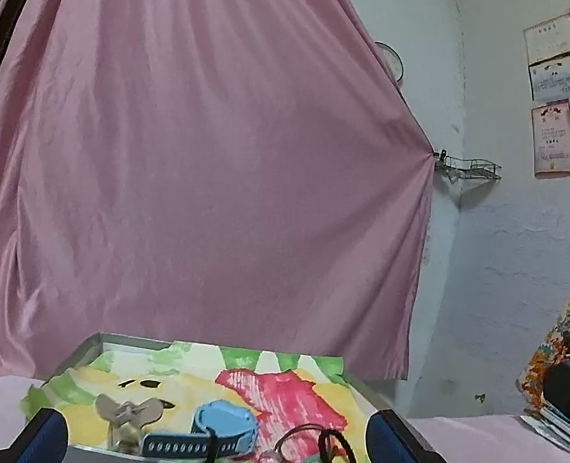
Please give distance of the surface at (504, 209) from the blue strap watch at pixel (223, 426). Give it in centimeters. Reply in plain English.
The direct distance between the surface at (504, 209) and the blue strap watch at pixel (223, 426) works out to 136.9cm.
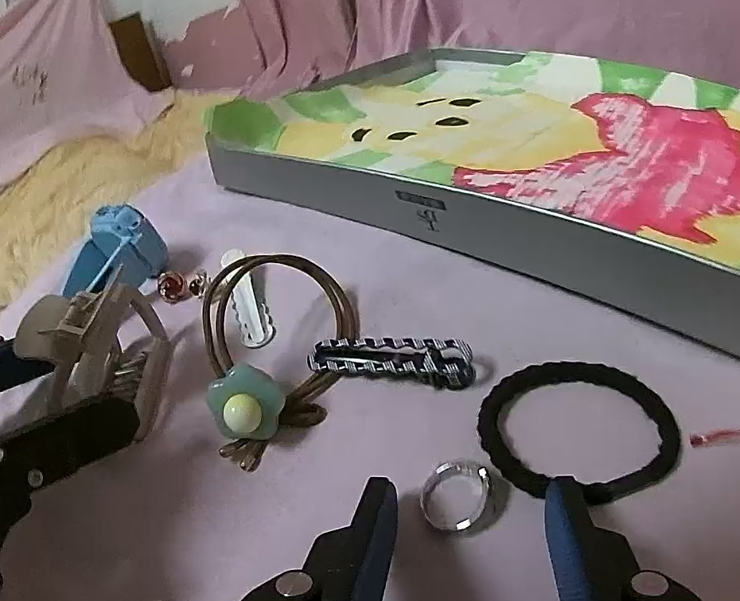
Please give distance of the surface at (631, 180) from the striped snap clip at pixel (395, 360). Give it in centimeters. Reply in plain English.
The direct distance between the surface at (631, 180) and the striped snap clip at pixel (395, 360) works out to 17.2cm.
